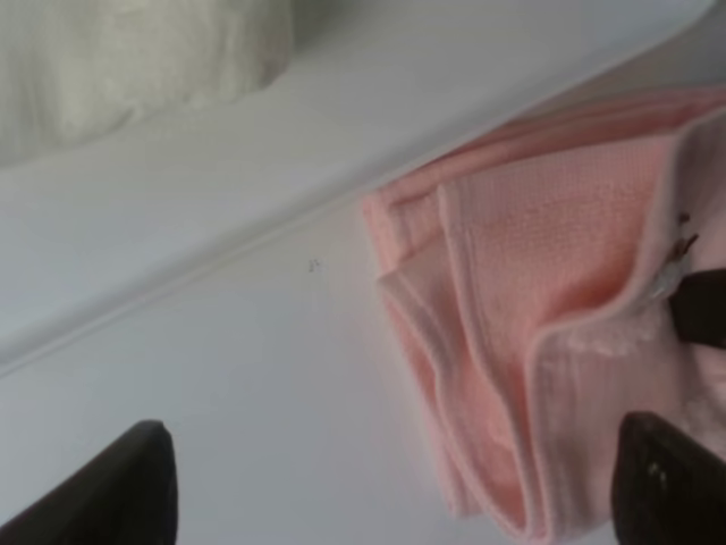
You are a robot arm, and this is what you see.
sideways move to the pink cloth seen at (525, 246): right: 1.8 inches
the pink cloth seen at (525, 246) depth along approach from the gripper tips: 4.0 inches
